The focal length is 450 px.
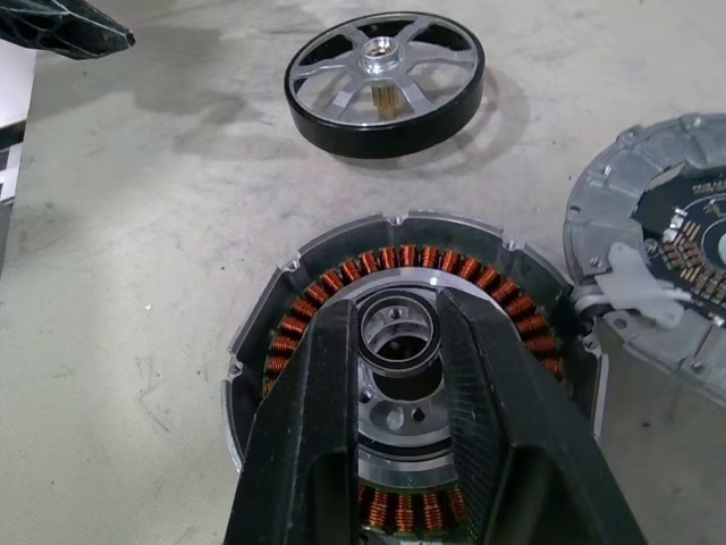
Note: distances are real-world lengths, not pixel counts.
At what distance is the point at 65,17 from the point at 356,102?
10.8cm

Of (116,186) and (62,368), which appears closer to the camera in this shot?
(62,368)

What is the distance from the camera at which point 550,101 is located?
0.199m

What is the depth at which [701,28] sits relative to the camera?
8.18 inches

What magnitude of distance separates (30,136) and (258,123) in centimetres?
13.3

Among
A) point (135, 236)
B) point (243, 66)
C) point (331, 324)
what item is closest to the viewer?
point (331, 324)

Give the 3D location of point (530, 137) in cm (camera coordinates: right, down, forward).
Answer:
(7.3, -5.7, 18.9)

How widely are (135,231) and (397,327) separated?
13.6cm

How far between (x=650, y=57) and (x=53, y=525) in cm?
29.5

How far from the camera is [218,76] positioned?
0.820 feet

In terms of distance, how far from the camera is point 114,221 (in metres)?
0.199

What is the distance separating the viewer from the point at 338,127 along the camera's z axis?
0.171 m

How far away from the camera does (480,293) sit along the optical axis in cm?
12.1

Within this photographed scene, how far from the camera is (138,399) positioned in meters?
0.150

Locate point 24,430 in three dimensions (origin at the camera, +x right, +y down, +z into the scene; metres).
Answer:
(-0.114, 0.054, 0.150)

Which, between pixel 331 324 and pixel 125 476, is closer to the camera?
pixel 331 324

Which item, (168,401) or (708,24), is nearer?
(168,401)

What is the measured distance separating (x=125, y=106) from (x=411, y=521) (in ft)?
0.830

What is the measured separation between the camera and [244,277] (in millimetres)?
172

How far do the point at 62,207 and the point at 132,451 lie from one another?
0.130 meters

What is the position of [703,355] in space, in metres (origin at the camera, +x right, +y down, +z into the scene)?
(0.079, 0.019, 0.102)

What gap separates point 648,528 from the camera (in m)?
0.109

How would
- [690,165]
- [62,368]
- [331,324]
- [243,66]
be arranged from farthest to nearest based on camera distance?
[243,66] → [62,368] → [690,165] → [331,324]
